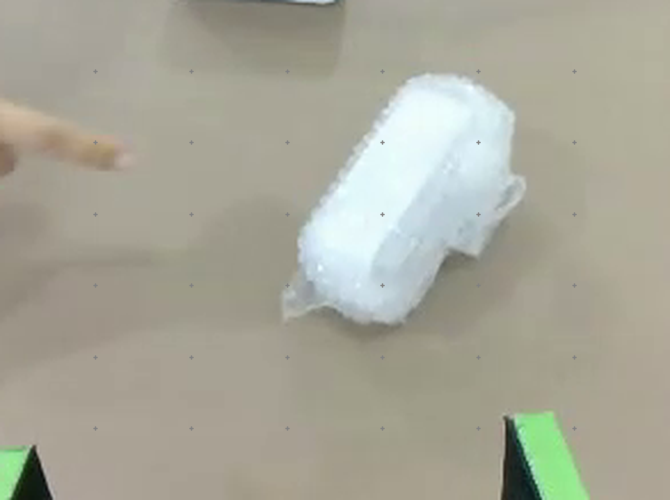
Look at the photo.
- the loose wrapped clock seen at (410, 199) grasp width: 89 mm
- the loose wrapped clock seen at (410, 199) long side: 159 mm
